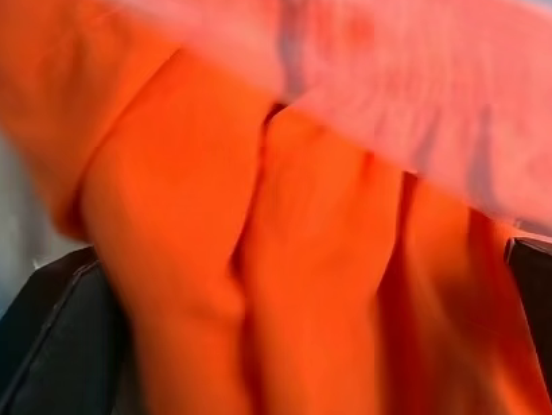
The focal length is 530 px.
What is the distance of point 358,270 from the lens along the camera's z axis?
0.300 feet

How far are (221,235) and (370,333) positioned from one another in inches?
1.20

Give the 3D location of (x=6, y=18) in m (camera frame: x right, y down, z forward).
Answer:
(-0.045, -0.032, 0.090)

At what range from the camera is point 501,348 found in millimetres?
91

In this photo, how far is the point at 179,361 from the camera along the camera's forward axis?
0.253 ft

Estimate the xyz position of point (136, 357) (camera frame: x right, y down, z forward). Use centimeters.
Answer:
(-2.1, 2.3, 8.2)

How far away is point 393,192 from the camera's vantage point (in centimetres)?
10.1

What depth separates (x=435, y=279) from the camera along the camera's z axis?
0.10 metres

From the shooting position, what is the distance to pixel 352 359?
86 millimetres

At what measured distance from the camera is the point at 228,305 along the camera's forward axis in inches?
3.14

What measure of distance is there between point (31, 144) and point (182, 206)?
2.8 cm

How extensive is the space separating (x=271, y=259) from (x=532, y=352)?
4.9cm

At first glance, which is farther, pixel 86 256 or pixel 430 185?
pixel 430 185

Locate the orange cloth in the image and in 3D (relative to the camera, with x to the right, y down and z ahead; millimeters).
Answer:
(302, 278), at (4, 11, 86)

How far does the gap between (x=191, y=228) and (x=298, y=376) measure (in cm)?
2.8

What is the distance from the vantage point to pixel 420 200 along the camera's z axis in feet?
0.34

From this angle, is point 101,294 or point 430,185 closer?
point 101,294
